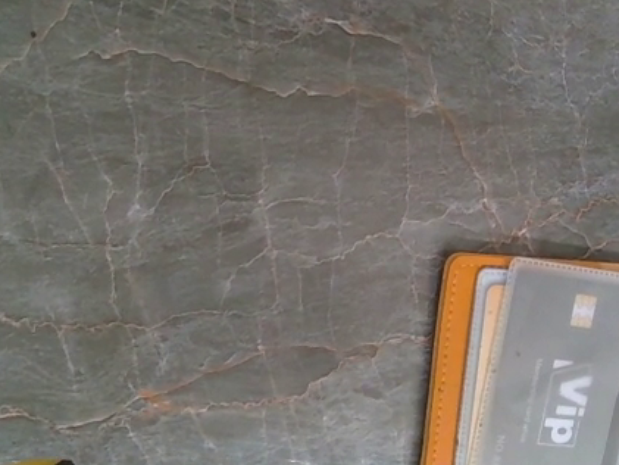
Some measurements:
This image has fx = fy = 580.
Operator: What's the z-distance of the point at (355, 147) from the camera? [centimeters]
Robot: That's 17.9 cm.
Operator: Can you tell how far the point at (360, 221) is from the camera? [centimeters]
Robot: The depth is 18.1 cm.
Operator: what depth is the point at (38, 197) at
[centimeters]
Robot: Maybe 16.5 cm.
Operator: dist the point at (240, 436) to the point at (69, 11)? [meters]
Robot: Estimated: 0.131 m.
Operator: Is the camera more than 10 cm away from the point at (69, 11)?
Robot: yes
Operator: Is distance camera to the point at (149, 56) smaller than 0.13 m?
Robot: no
